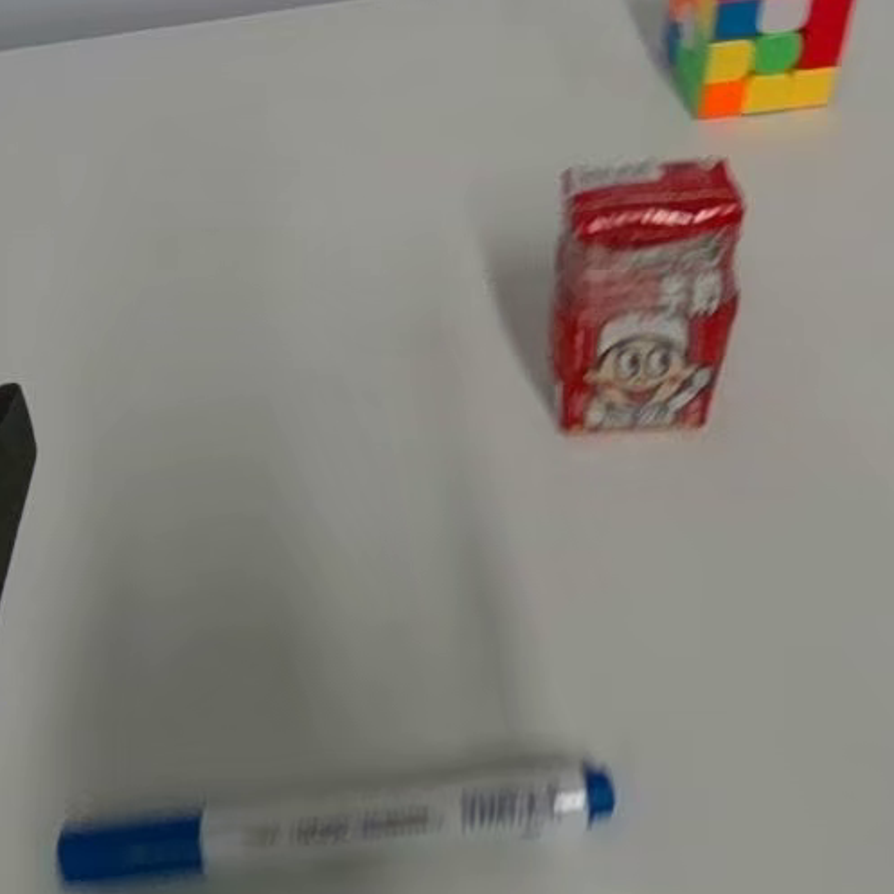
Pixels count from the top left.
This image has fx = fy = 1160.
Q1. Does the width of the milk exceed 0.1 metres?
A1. No

